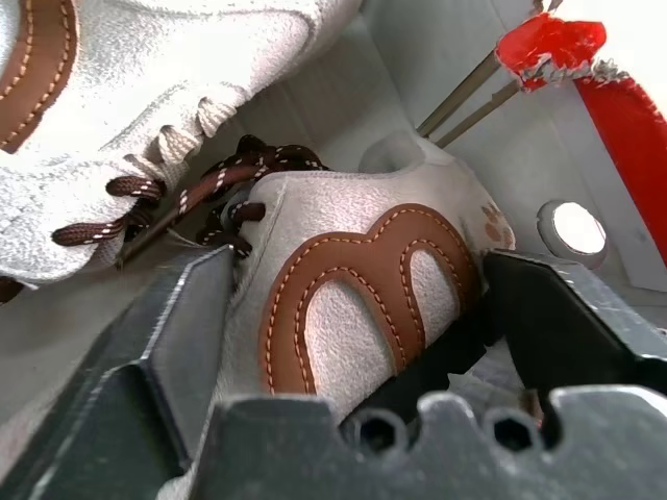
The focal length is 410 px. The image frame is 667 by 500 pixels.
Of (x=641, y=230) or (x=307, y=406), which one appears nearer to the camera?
(x=307, y=406)

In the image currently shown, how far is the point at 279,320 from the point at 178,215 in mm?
35

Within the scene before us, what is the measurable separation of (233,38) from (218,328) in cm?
7.6

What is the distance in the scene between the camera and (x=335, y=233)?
9.8cm

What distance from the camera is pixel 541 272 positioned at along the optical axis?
0.081m

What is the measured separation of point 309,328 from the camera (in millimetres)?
92

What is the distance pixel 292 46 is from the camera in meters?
0.117

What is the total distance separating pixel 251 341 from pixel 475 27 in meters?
0.108

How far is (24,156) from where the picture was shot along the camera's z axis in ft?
0.292

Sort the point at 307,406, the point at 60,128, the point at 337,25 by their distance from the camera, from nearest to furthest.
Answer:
the point at 307,406, the point at 60,128, the point at 337,25

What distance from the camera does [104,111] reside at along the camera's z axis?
3.81 inches

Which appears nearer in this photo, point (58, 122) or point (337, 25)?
point (58, 122)

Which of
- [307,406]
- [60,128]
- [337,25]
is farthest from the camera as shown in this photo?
[337,25]

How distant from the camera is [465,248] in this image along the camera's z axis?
4.34 inches

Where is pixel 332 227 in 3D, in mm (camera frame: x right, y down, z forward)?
(1, -5, 99)

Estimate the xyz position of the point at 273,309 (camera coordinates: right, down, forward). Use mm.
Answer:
(-12, 14, 92)

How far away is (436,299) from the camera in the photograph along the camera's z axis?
10.3 centimetres

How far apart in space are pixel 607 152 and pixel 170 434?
4.60 inches

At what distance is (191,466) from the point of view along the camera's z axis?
0.067 metres

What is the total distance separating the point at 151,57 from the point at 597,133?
113 mm

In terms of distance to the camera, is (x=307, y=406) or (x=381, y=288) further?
(x=381, y=288)

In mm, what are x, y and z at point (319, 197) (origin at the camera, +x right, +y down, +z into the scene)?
(-2, -13, 102)

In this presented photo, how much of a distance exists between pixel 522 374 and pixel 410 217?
4.5 centimetres
